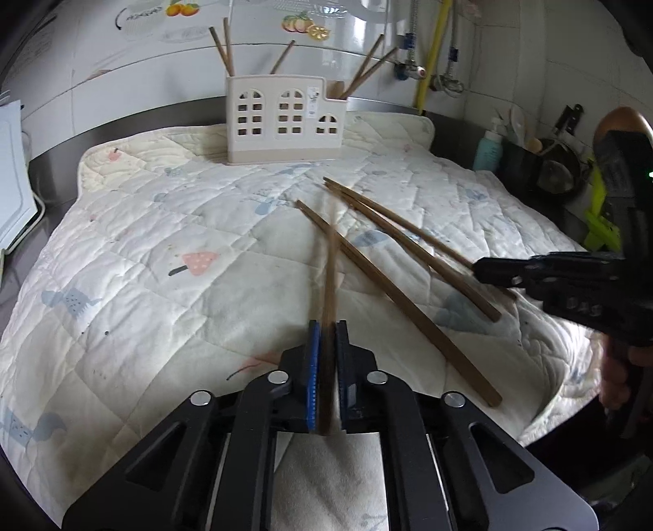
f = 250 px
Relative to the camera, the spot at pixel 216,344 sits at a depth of 12 centimetres.
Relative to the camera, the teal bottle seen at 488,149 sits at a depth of 48 centimetres.
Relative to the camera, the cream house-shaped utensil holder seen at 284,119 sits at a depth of 33 centimetres.
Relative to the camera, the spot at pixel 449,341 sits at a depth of 12 centimetres.
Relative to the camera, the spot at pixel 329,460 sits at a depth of 8 centimetres.
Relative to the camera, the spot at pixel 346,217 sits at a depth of 23 centimetres.
